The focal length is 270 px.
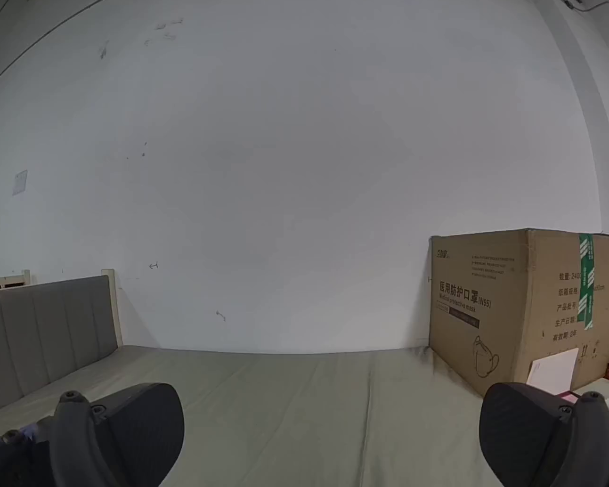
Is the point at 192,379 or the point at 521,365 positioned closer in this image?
the point at 521,365

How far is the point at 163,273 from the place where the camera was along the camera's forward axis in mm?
1131

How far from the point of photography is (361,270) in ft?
3.60

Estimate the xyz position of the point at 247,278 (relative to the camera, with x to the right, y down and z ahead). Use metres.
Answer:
(-0.242, 0.147, 1.116)

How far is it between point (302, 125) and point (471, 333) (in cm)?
106.5

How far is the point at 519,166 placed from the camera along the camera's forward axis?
1.06m

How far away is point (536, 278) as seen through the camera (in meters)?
0.48

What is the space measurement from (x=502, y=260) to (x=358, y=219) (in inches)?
24.38

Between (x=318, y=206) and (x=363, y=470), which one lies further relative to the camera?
(x=318, y=206)

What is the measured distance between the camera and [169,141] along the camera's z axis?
115.0cm

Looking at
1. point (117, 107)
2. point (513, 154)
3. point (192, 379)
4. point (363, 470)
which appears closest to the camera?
point (363, 470)

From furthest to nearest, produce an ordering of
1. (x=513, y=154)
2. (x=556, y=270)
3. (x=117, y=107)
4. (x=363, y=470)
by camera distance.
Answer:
(x=117, y=107) > (x=513, y=154) > (x=556, y=270) > (x=363, y=470)

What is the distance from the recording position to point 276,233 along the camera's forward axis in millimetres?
1117

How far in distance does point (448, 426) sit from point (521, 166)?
1.31m

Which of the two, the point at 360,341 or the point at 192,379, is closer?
the point at 192,379

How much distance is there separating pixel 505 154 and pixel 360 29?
39.82 inches

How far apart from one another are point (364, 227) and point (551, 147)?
1.28 metres

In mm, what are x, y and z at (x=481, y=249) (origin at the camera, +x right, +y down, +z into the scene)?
(538, 11, 695)

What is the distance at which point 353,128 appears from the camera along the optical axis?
3.651 feet

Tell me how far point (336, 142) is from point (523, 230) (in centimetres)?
83.1

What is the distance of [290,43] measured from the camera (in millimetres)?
1141

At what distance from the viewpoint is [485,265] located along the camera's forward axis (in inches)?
26.36

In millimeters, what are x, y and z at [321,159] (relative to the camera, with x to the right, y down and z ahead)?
(71, -363, 1117)
